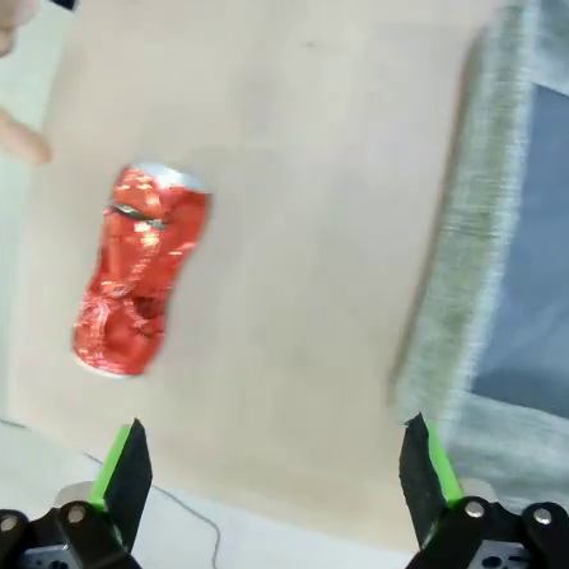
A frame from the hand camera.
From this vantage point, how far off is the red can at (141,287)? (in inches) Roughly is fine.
About 10 inches.

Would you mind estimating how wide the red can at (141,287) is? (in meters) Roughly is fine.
Somewhere near 0.05 meters.

